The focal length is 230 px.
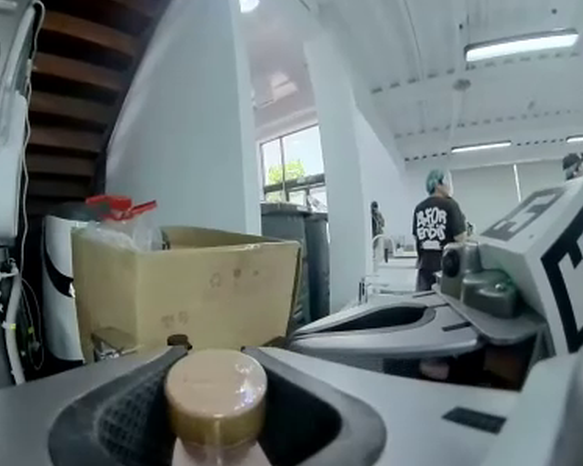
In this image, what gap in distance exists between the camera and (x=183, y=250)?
389 millimetres

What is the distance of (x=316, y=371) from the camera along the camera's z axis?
2.98 inches

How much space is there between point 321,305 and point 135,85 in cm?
212.9

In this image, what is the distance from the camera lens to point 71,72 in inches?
34.46

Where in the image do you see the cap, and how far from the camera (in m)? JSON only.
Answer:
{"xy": [216, 396], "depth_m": 0.064}

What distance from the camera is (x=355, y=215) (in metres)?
1.553

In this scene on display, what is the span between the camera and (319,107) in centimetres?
163.2

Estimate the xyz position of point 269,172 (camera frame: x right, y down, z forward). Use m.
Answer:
(-0.383, -1.142, 4.440)

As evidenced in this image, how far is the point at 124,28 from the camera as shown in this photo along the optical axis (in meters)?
0.974

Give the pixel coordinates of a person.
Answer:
(441, 222)

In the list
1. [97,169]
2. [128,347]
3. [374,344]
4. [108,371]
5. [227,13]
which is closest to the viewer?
[108,371]

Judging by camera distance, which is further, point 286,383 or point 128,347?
point 128,347

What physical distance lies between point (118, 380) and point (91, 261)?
529 mm

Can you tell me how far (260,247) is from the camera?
0.571 metres

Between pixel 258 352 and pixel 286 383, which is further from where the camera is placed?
pixel 258 352

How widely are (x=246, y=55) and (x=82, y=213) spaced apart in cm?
113.5

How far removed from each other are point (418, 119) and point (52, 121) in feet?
16.164

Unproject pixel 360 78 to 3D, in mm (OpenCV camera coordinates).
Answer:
(914, -1808, 2646)

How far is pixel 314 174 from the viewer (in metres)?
4.125
